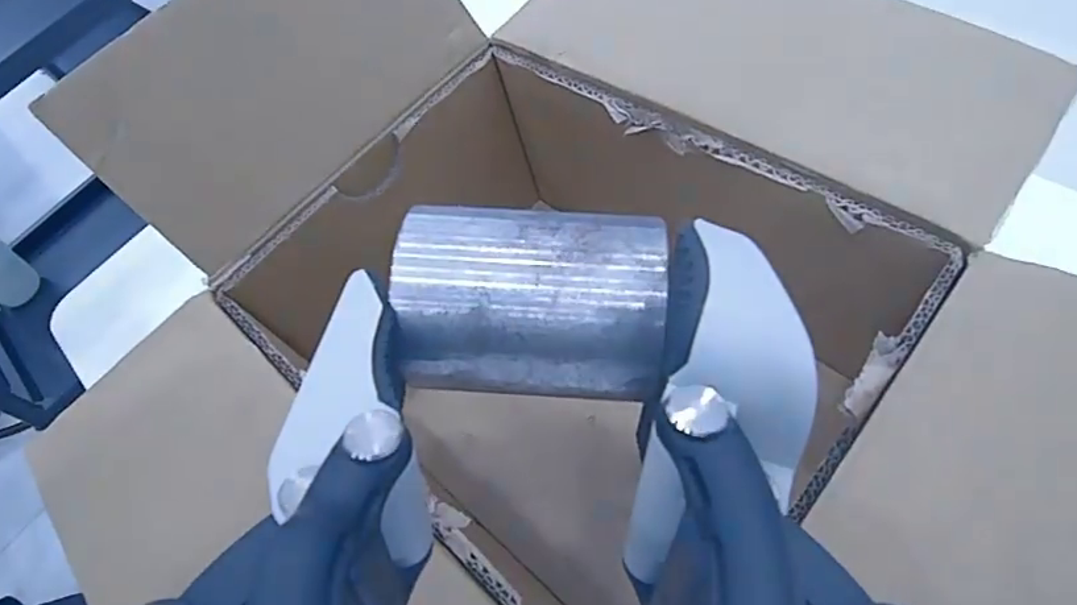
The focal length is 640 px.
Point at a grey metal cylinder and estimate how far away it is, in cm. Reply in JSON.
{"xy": [520, 282], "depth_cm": 10.9}
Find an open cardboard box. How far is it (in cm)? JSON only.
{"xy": [770, 145], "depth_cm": 31.1}
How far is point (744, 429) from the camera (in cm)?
8.7
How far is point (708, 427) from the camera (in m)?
0.078
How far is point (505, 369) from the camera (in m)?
0.114
